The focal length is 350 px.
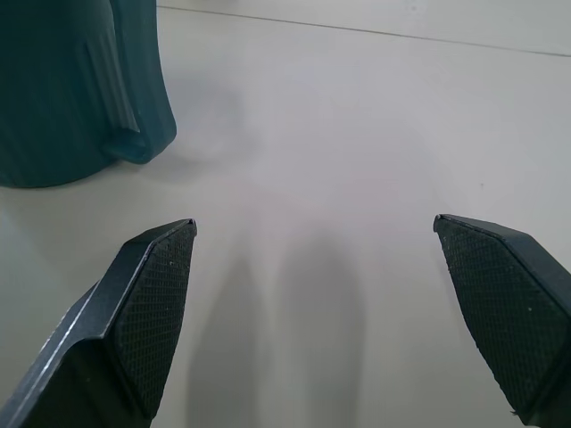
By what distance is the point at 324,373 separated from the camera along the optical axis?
106mm

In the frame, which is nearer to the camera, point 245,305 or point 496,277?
point 496,277

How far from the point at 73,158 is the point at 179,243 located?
7.6 cm

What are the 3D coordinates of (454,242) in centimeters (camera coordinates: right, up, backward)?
(4.5, -0.7, -9.1)

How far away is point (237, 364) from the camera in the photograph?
10.5cm

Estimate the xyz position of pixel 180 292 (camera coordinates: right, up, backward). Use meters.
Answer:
(-0.024, -0.019, -0.086)

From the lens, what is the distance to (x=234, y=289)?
0.120m

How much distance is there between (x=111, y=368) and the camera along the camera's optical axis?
0.187ft

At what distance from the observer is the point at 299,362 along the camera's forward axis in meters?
0.107

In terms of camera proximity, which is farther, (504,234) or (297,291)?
(297,291)

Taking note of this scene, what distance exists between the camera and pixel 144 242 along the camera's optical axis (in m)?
0.074

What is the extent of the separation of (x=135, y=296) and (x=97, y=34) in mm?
87

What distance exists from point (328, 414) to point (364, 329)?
0.093 ft

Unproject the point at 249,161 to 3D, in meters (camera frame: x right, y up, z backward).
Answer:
(-0.014, 0.023, -0.154)

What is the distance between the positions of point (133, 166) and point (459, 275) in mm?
128

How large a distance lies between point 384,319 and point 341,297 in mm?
16

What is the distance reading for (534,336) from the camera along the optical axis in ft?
0.204

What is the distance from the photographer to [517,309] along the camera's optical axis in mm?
66

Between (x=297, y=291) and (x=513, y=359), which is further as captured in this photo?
(x=297, y=291)

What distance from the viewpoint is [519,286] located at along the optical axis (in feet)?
0.216
